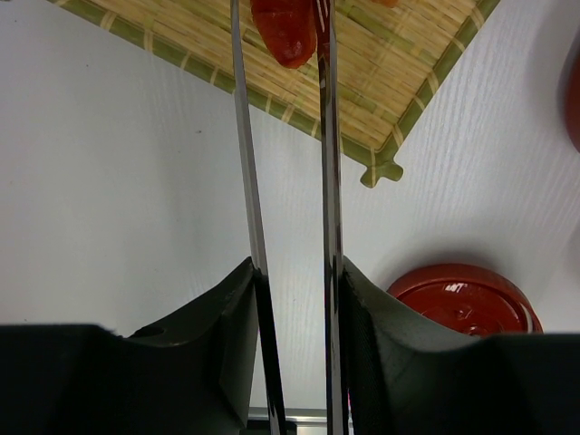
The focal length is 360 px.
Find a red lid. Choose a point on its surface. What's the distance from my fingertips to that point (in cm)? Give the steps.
Where the fingertips would meet: pixel (296, 263), depth ≈ 14.9 cm
Red lid: pixel (469, 299), depth ≈ 25.7 cm
Forward = object depth − fingertip depth = 25.7 − 14.9 = 10.8 cm
Right of the fingertips ≈ 12.7 cm
Down from the fingertips ≈ 4.0 cm
Distance = √(forward² + right² + down²) = √(10.8² + 12.7² + 4.0²) = 17.1 cm
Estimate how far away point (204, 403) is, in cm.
6.6
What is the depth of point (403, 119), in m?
0.191
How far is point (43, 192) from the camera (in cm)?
24.0
